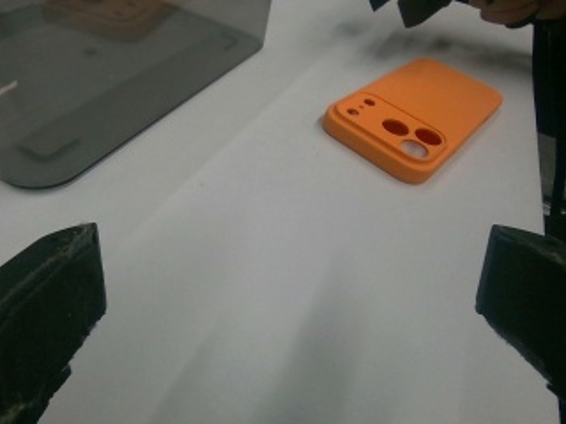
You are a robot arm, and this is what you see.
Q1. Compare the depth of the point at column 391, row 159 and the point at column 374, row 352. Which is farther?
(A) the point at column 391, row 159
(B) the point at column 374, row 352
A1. A

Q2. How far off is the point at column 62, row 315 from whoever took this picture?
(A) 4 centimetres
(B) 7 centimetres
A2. B

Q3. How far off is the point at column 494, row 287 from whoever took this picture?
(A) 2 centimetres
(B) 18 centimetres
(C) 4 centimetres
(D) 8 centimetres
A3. D

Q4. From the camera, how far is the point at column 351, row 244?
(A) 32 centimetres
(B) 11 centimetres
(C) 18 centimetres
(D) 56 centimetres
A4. C

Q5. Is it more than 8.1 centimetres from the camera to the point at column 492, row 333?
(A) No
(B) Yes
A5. B

